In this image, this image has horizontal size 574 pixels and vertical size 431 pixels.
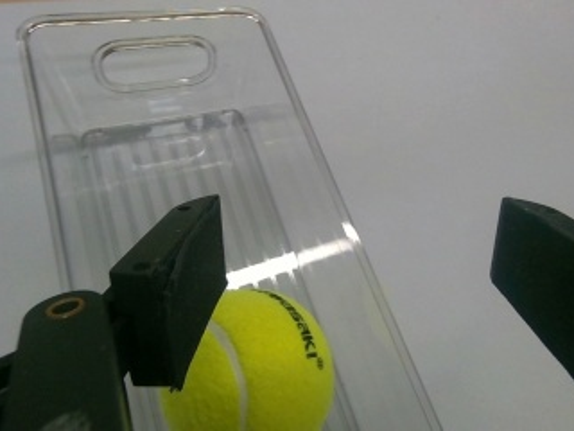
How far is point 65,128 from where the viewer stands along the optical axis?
22.7cm

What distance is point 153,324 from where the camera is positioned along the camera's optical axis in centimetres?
7.0

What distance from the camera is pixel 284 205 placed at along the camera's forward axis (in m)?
0.23

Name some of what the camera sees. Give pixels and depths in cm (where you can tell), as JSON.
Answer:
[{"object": "tray", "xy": [162, 61], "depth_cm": 25.6}, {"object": "ball", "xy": [253, 369]}]

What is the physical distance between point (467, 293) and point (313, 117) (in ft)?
0.50

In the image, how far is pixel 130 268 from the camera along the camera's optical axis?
0.229ft

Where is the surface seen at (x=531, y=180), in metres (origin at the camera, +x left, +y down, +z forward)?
(-0.186, -0.027, 0.280)

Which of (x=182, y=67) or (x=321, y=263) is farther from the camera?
(x=182, y=67)

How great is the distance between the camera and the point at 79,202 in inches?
8.45

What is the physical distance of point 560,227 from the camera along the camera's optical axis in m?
0.08

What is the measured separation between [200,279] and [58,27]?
0.551ft

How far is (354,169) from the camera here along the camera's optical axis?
9.99 inches

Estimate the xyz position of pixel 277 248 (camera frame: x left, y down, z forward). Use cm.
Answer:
(0.5, 1.9, 22.4)

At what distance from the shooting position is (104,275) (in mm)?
201

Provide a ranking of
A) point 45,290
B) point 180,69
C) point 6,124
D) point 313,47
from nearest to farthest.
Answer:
point 45,290, point 6,124, point 180,69, point 313,47

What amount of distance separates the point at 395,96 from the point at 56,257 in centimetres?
23.9

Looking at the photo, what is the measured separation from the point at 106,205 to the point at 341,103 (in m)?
0.16

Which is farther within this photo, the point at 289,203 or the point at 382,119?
the point at 382,119
